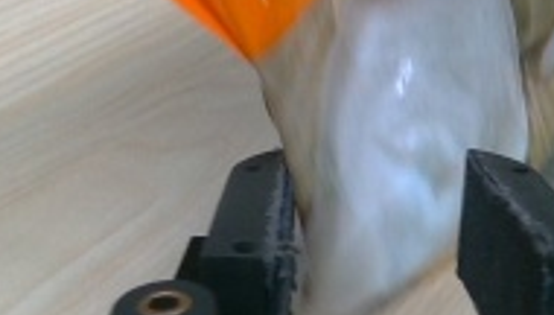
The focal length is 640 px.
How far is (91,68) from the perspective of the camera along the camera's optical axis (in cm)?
22.5

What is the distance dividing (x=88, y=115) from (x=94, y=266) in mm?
57

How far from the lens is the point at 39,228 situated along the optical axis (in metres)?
0.182

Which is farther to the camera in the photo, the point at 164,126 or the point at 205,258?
the point at 164,126

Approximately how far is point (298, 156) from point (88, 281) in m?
0.097

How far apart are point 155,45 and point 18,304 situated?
0.107 m

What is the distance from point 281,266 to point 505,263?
0.031 meters

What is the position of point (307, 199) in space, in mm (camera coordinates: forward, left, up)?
(105, -5, -7)

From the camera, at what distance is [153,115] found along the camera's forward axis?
0.214 meters

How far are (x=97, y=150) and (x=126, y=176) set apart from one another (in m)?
0.014

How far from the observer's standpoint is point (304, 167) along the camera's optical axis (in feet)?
0.331

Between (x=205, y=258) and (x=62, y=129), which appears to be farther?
(x=62, y=129)

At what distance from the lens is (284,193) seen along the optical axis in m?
0.094

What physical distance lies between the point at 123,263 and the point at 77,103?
6.4 centimetres

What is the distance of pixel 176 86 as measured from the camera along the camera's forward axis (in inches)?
8.81

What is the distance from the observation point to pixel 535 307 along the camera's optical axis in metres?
0.074

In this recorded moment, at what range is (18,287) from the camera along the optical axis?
0.559ft

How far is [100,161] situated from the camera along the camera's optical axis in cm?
19.9

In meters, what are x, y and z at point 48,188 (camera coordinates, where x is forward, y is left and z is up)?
(0.192, 0.067, -0.009)

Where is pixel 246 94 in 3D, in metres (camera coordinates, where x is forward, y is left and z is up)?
(0.224, 0.010, 0.022)
